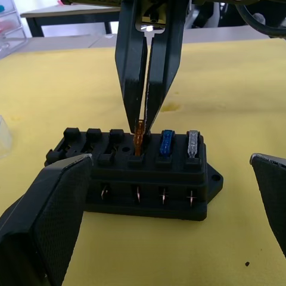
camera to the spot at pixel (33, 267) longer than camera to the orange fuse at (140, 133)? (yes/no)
No

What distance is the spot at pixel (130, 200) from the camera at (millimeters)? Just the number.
130

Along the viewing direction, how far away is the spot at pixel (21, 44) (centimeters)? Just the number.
61.5

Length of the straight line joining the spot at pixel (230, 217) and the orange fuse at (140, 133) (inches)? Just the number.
2.7

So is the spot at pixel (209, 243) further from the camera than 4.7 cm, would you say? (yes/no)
Yes

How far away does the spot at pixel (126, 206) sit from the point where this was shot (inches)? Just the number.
5.0

